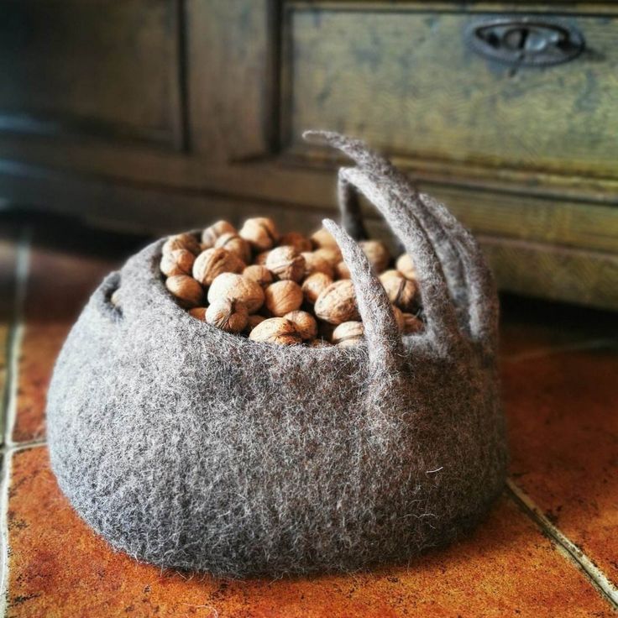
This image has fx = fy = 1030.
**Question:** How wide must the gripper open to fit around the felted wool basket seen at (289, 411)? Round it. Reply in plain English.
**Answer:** The real width of the felted wool basket seen at (289, 411) is roughly 11 in.

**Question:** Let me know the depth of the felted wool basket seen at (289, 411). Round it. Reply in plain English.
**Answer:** From where the picture was taken, the felted wool basket seen at (289, 411) is about 25 in away.

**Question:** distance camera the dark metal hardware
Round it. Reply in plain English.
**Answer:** The camera is separated from the dark metal hardware by 37 in.

